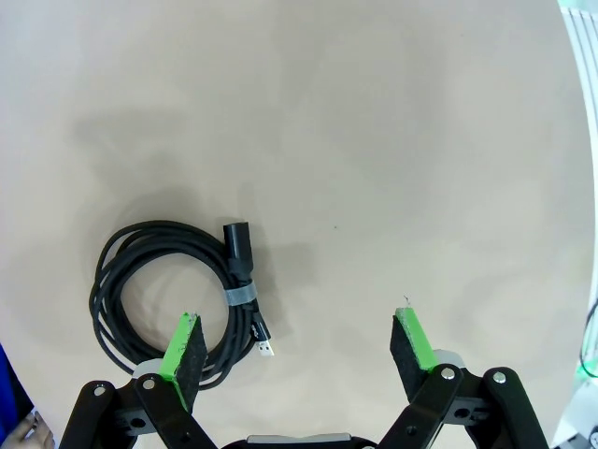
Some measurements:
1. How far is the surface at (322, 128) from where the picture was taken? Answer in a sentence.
From the lens, the surface at (322, 128) is about 0.206 meters away.
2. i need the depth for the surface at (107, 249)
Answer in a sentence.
From the lens, the surface at (107, 249) is about 0.211 meters away.
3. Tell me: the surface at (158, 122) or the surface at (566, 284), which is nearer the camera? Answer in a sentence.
Of the surface at (566, 284) and the surface at (158, 122), the one nearer the lens is the surface at (158, 122).
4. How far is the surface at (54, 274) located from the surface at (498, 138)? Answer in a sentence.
The Euclidean distance from the surface at (54, 274) to the surface at (498, 138) measures 0.359 meters.
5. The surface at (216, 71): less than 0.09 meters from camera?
No
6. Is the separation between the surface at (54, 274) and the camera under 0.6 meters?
Yes
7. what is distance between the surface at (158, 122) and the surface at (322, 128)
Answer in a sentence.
The actual distance between the surface at (158, 122) and the surface at (322, 128) is close to 0.108 meters.
